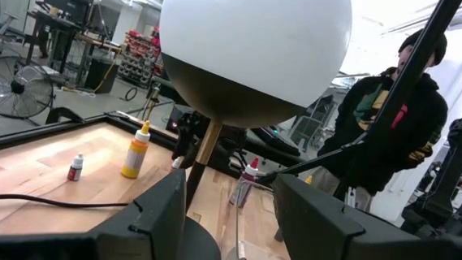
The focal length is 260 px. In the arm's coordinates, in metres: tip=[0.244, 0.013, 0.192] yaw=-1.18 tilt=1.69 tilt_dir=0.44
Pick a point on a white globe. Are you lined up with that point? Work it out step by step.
White globe: at (255, 53)
Spot straight below the gripper: below the picture
Offset right in the picture ≈ 0.008 m
Offset up in the picture ≈ 0.160 m
Picture right, in the arm's axes = (cos(yaw), sin(yaw)) = (cos(-1.18), sin(-1.18)) = (0.381, -0.925)
Picture up, in the arm's axes = (-sin(yaw), cos(yaw)) = (0.925, 0.381)
Move = offset right × picture right + offset up × picture up = 0.008 × (0.381, -0.925) + 0.160 × (0.925, 0.381) = (0.151, 0.054) m
New position = tip + move = (0.244, 0.013) + (0.151, 0.054) = (0.395, 0.067) m
Distance to move = √(0.151² + 0.054²) = 0.160 m
Lined up (within 0.02 m)? 0.160 ≥ 0.02, so no
